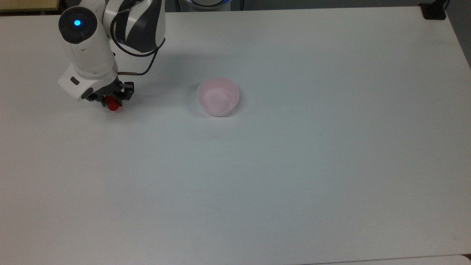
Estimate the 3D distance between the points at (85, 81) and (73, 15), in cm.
15.5
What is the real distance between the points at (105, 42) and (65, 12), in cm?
8.1
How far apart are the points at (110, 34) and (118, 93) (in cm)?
22.0
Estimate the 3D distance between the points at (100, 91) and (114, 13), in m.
0.200
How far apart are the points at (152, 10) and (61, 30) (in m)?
0.173
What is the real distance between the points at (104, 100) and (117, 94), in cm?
7.4
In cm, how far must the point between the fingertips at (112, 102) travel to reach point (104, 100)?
2.2
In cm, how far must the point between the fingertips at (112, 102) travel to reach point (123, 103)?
3.3
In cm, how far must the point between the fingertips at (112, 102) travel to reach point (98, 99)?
5.9
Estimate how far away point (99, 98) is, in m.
0.853
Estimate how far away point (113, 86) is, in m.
0.783
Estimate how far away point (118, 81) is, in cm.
80.3
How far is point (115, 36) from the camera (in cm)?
67.5
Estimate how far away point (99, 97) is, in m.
0.847
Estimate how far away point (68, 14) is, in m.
0.592
